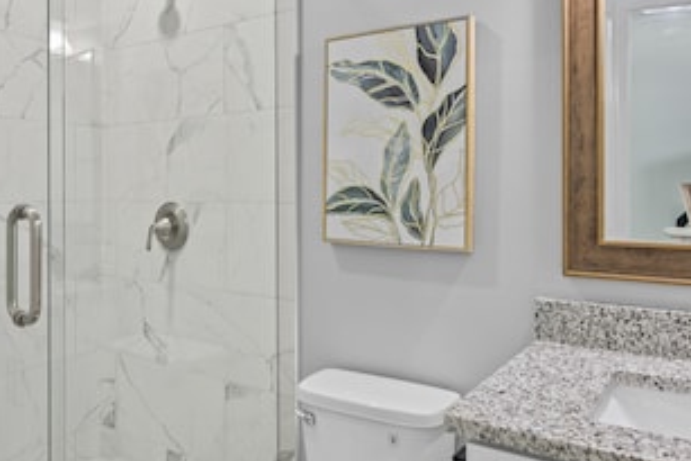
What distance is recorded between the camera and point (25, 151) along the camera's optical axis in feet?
5.35

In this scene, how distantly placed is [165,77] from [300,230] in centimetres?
58

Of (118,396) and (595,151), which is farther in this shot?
(118,396)

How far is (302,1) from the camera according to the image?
1.83 meters

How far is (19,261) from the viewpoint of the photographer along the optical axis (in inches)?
66.6

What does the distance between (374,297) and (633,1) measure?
37.5 inches

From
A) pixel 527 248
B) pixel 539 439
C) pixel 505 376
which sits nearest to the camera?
pixel 539 439

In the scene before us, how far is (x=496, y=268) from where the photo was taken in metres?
1.53

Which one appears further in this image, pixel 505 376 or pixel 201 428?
pixel 201 428

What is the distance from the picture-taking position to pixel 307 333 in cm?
190

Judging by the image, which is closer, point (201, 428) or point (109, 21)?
point (109, 21)

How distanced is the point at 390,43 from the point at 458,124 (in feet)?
0.97

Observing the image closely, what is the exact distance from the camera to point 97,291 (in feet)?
5.62

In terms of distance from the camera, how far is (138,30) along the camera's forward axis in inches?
66.2

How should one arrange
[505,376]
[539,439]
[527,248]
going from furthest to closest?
[527,248] → [505,376] → [539,439]

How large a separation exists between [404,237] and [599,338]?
0.52 meters

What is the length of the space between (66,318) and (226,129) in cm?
66

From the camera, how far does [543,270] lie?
1464 millimetres

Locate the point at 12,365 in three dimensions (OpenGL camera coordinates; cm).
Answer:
(-90, -36, -177)

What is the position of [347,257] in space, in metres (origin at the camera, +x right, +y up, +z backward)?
(0.01, -0.07, -1.79)

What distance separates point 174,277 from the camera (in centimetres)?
182

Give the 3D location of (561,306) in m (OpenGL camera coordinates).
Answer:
(0.48, -0.16, -1.42)

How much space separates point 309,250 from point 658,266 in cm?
93
